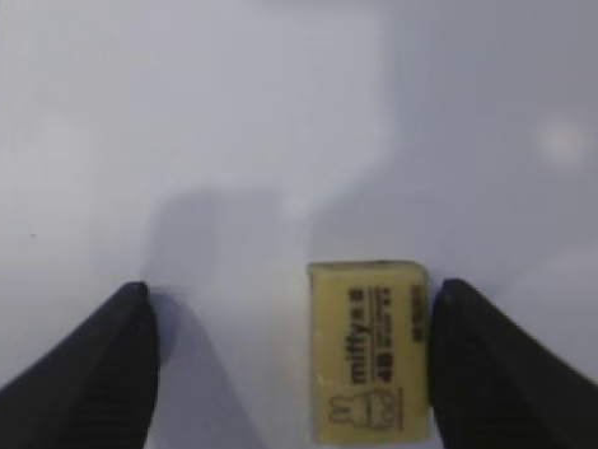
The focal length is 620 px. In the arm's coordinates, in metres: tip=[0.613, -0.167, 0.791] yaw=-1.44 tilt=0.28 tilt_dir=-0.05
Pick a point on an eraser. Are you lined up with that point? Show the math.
Eraser: at (369, 350)
Spot straight below the gripper: (288, 292)
Gap right in the picture ≈ 0.014 m
Gap up in the picture ≈ -0.007 m
Picture right, in the arm's axes = (cos(yaw), sin(yaw)) = (cos(-1.44), sin(-1.44)) = (0.130, -0.991)
Picture up, in the arm's axes = (-sin(yaw), cos(yaw)) = (0.991, 0.130)
Move = gap right · picture right + gap up · picture up = 0.014 · (0.130, -0.991) + (-0.007) · (0.991, 0.130) = (-0.005, -0.015) m
Goal = tip + move = (0.613, -0.167) + (-0.005, -0.015) = (0.608, -0.182) m
Distance to move = √((-0.005)² + (-0.015)²) = 0.016 m
Lined up (within 0.02 m)? 0.016 < 0.02, so yes
